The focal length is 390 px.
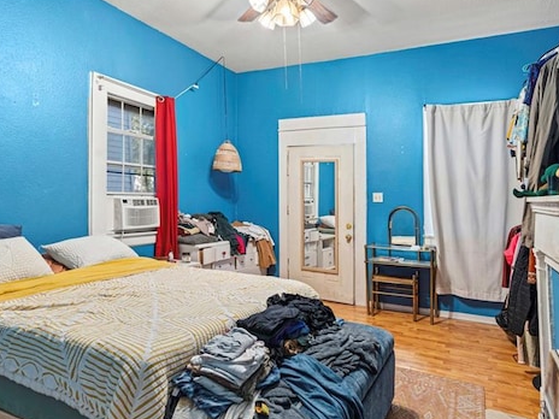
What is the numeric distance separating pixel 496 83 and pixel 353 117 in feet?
4.71

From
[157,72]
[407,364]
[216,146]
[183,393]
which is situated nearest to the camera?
[183,393]

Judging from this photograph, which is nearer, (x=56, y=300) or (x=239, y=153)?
(x=56, y=300)

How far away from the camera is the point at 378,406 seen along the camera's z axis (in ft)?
6.35

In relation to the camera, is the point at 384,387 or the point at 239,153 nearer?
the point at 384,387

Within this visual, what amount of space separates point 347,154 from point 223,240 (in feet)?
5.96

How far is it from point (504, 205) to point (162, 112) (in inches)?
140

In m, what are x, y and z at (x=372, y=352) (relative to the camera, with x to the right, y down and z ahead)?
(0.45, 0.70, 1.94)

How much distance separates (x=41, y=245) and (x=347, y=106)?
359 cm

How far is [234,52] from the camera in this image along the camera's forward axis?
180 inches

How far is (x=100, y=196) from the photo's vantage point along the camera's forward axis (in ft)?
10.9

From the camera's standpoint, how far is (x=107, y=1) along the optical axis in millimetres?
3366

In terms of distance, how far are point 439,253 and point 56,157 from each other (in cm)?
380

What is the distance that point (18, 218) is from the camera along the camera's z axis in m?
2.69

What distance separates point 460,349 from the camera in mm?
3363

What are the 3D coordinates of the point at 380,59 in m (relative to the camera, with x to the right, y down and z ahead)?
(1.14, -1.72, 4.63)

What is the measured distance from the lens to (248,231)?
4.73 metres

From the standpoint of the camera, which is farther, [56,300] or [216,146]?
[216,146]

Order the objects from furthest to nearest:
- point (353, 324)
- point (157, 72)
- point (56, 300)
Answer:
point (157, 72)
point (353, 324)
point (56, 300)

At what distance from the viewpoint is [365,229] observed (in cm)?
468

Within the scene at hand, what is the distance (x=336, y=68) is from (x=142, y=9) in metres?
2.34

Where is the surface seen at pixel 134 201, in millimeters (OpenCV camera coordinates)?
(-1382, -73, 3585)

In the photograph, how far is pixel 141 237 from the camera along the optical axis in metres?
3.72
